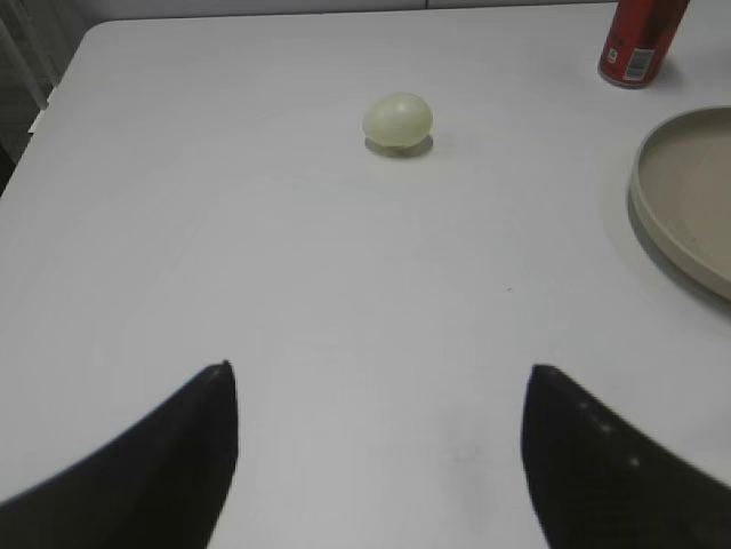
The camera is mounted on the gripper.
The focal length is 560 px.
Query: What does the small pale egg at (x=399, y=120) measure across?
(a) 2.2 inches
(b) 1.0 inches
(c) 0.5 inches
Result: a
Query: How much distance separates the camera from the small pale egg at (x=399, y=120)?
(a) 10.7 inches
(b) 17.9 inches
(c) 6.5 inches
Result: b
